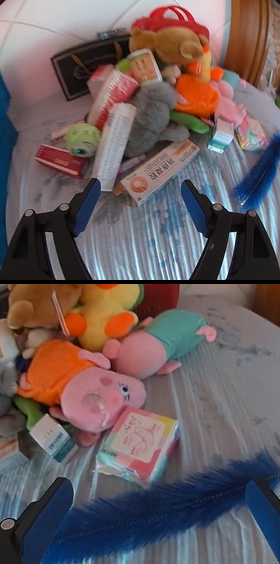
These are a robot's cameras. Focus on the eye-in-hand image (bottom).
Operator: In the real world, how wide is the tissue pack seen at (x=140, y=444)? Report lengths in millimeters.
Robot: 69 millimeters
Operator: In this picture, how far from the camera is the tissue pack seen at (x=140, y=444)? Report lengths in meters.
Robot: 0.219 meters
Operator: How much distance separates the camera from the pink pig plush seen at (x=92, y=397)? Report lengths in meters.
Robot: 0.229 meters
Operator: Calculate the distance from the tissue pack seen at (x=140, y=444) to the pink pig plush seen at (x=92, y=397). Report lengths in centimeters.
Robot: 7.7 centimeters
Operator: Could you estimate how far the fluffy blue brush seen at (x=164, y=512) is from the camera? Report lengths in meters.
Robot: 0.201 meters
